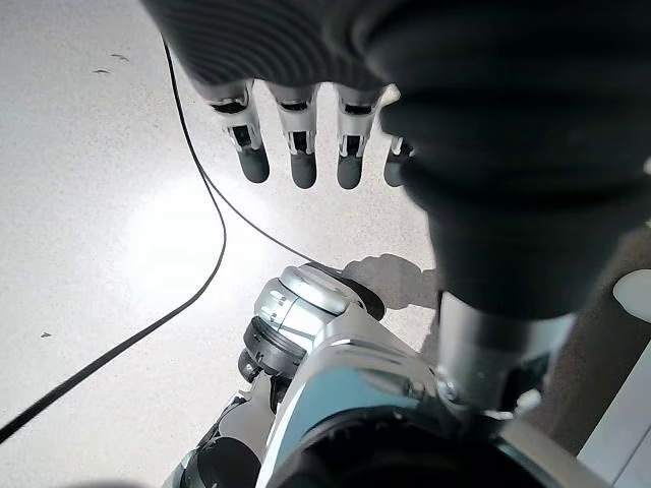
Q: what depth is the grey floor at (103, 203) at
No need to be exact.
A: 26 in.
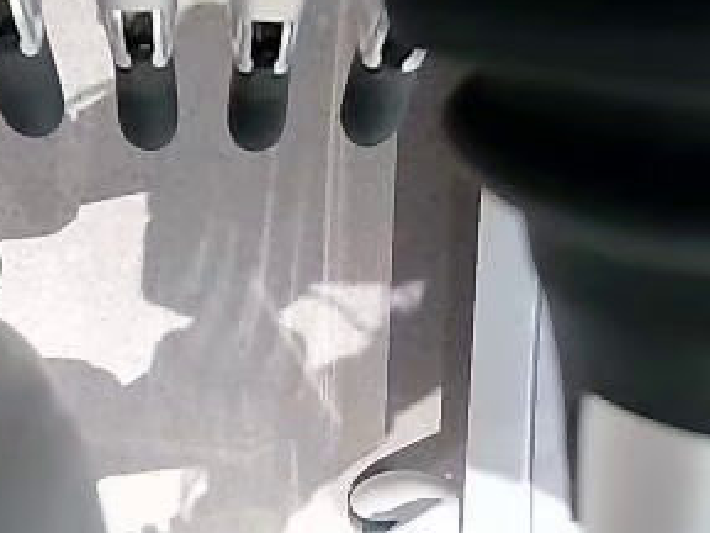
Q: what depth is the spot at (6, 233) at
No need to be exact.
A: 25 in.
